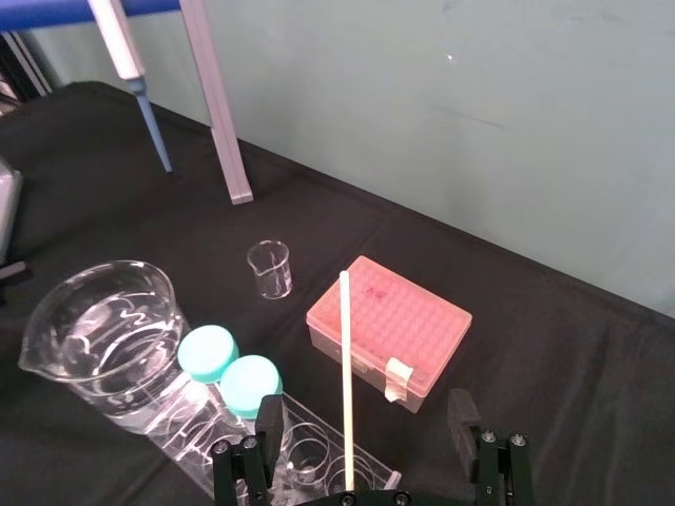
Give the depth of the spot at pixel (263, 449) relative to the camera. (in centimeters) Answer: 14.6
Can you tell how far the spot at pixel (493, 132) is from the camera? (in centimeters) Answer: 67.7
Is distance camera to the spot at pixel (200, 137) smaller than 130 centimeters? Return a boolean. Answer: true
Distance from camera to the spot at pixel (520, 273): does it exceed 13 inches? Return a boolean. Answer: true
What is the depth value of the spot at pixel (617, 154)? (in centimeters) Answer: 59.2
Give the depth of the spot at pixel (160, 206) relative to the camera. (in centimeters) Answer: 51.4
